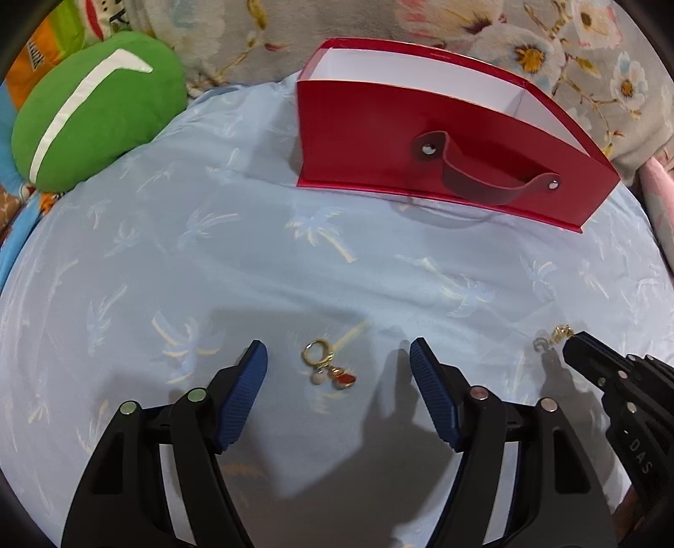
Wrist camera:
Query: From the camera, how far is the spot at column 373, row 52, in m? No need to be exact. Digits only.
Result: 0.27
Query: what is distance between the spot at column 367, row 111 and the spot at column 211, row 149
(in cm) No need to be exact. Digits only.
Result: 19
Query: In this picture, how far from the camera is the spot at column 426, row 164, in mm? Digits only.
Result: 180
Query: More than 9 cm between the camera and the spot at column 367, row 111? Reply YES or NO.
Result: YES.
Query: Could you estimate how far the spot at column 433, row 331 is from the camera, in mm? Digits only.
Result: 133
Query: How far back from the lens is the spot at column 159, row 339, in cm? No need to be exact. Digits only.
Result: 12
